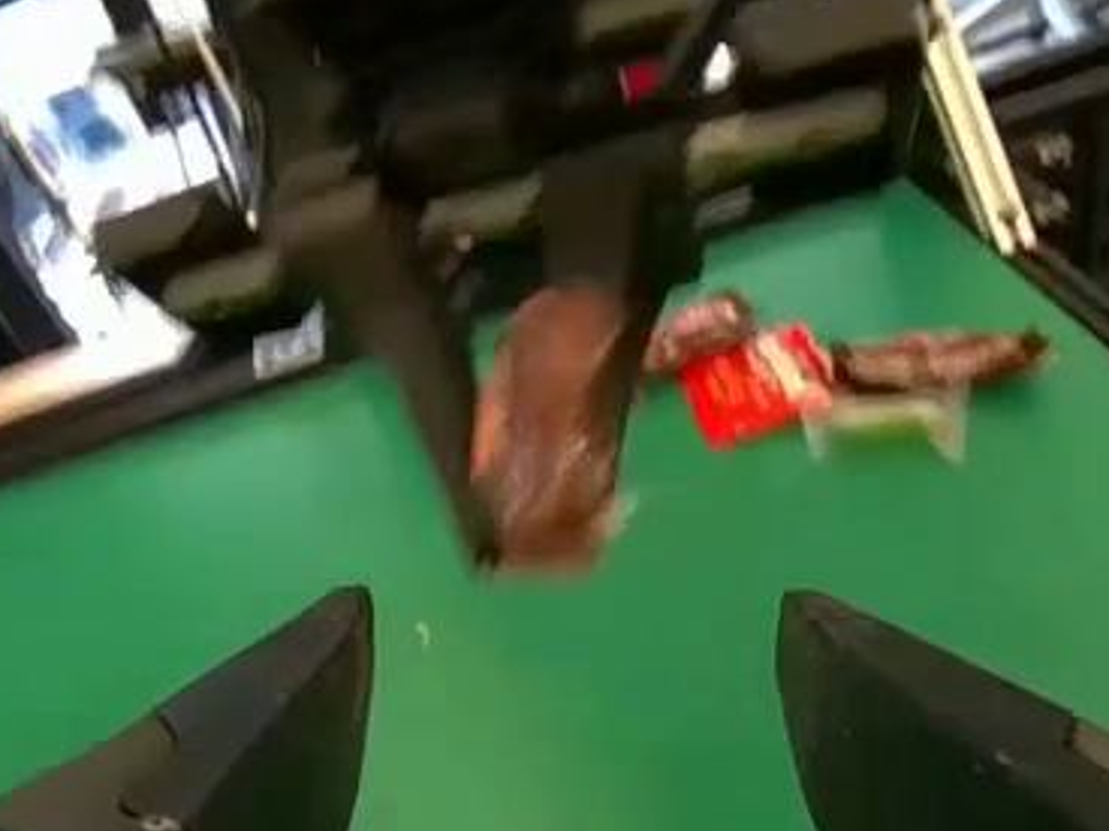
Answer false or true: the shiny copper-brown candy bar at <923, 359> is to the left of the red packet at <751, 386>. false
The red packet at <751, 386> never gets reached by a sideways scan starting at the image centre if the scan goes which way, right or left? left
